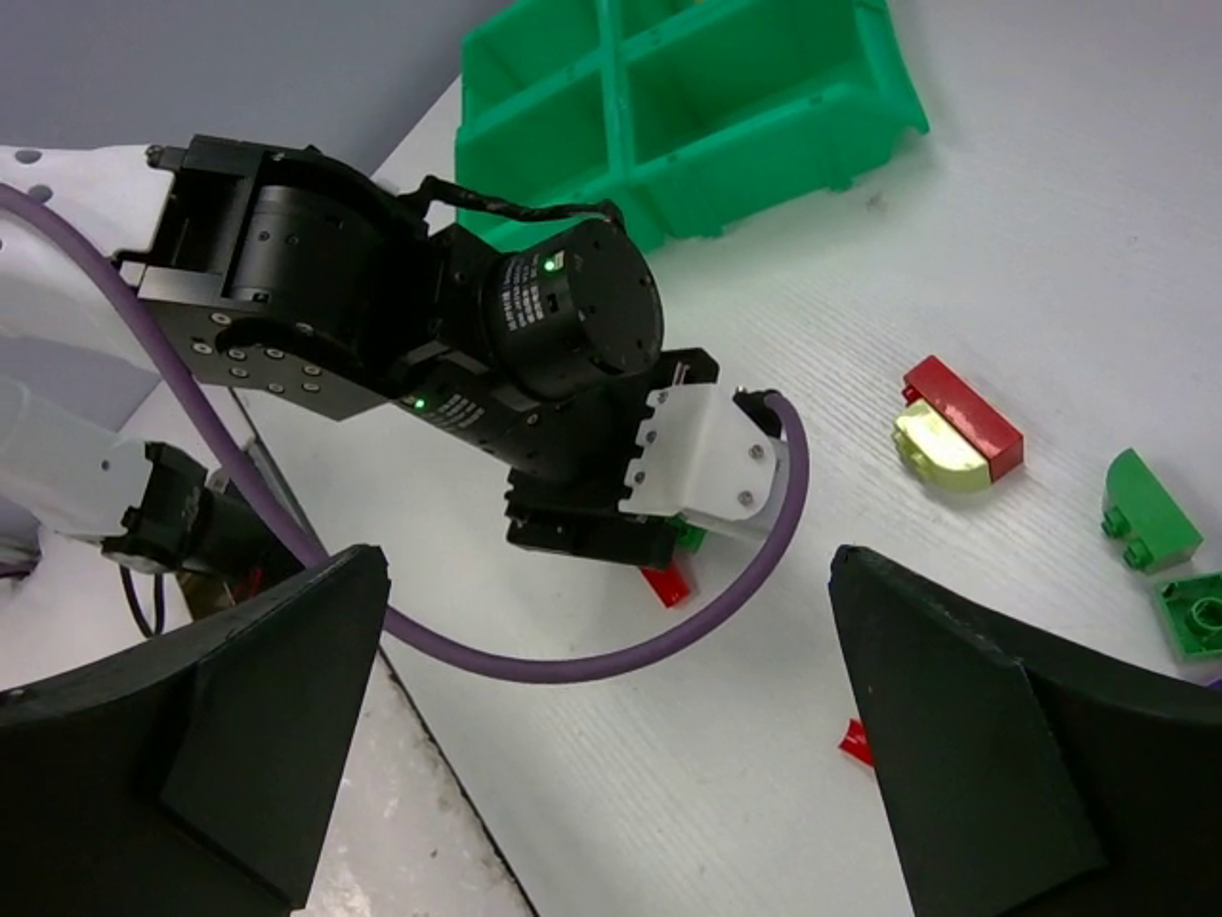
Q1. In this image, is the green curved brick at (1142, 516) narrower than 10 millimeters? Format: JSON
A1. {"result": false}

Q2. What distance is the green curved brick at (1142, 516) from the camera at? Use mm. Format: JSON
A2. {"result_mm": 317}

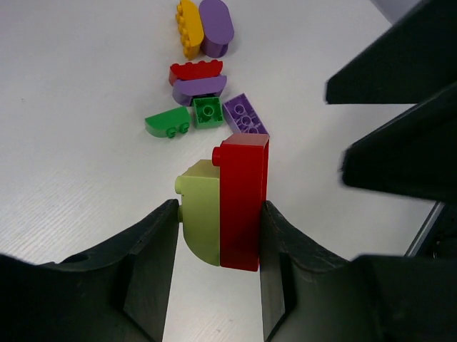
Q3. In this image, is the green square brick at (208, 108) narrower than 50 millimeters? Format: JSON
A3. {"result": true}

Q4. What distance is the purple brick at (241, 117) from the camera at? Use mm. Format: JSON
A4. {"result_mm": 336}

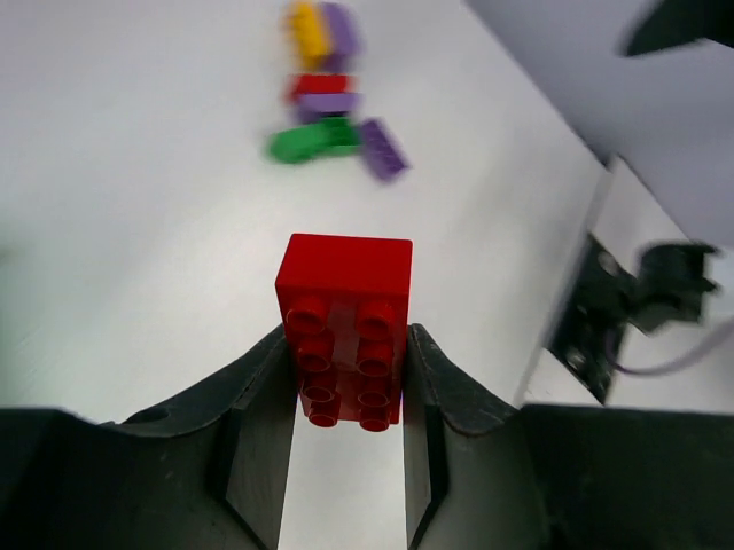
Q5. In this image, is the red lego at (342, 287) narrower than 60 millimeters? Format: JSON
A5. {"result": true}

Q6. What distance is the red lego at (342, 287) from the camera at? Use mm. Format: JSON
A6. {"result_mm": 101}

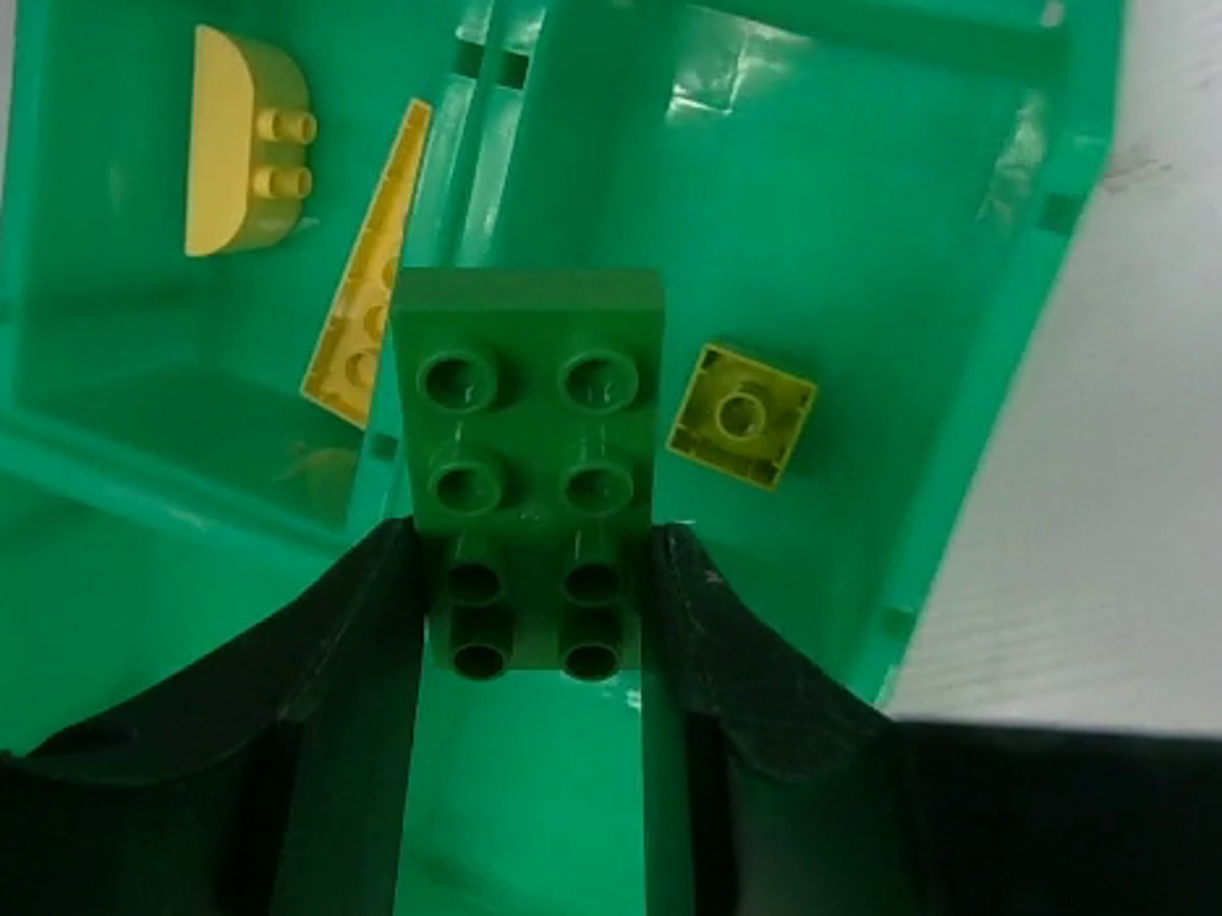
Q7. In this image, is the green brick at (527, 367) narrower than 10 millimeters? Format: JSON
A7. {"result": false}

Q8. What distance is the green brick at (527, 367) from the camera at? Use mm. Format: JSON
A8. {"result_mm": 122}

